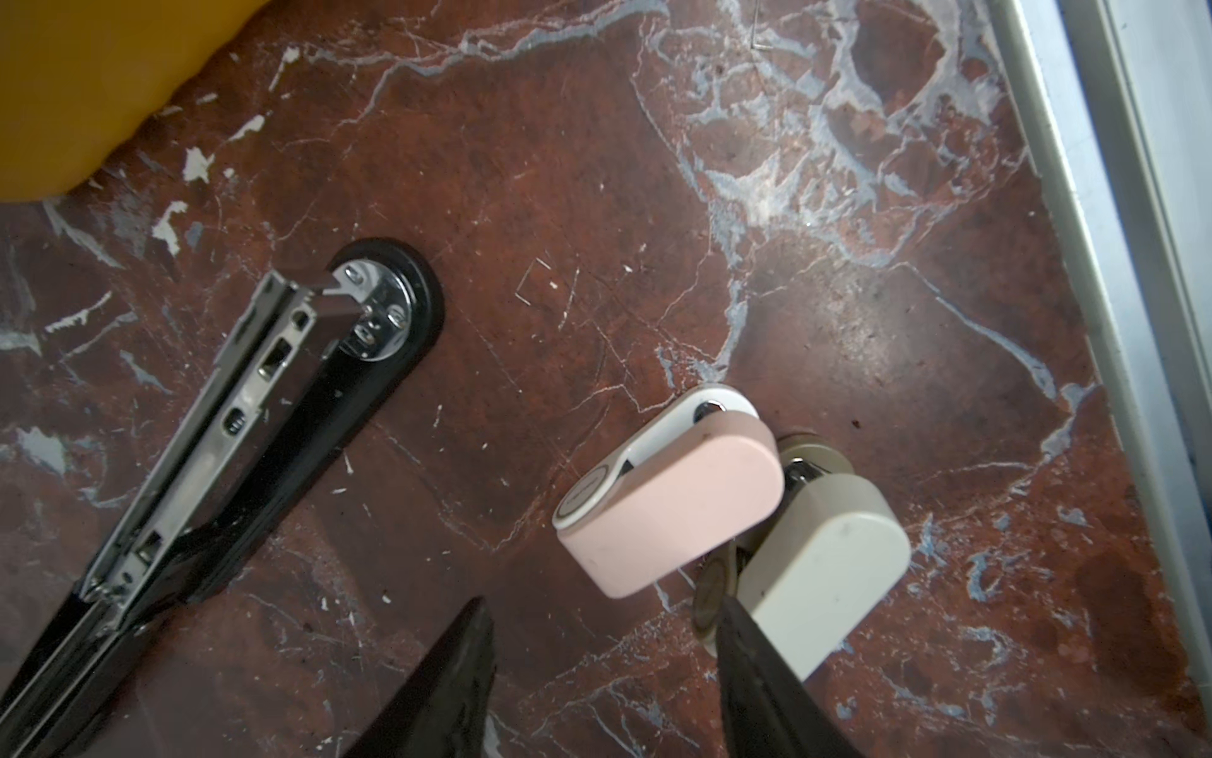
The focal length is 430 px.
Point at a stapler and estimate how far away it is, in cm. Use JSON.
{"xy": [688, 482], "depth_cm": 10.0}
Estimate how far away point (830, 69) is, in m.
0.114
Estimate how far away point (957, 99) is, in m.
0.113
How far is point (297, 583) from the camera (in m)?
0.162
